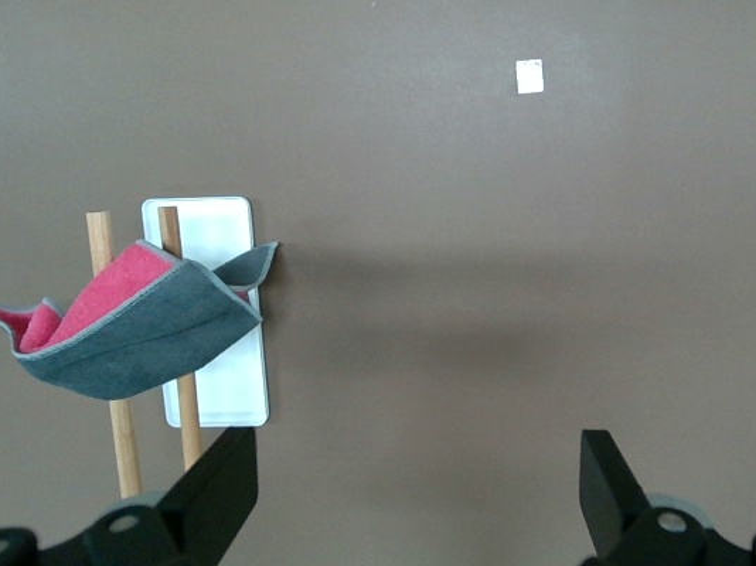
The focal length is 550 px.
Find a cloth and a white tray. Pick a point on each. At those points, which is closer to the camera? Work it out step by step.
Cloth: at (157, 314), depth ≈ 41.4 cm
White tray: at (217, 227), depth ≈ 54.6 cm
Comparison: 41.4 < 54.6
Closer: cloth
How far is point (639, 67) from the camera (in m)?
0.523
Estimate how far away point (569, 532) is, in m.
0.596
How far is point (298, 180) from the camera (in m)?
0.543
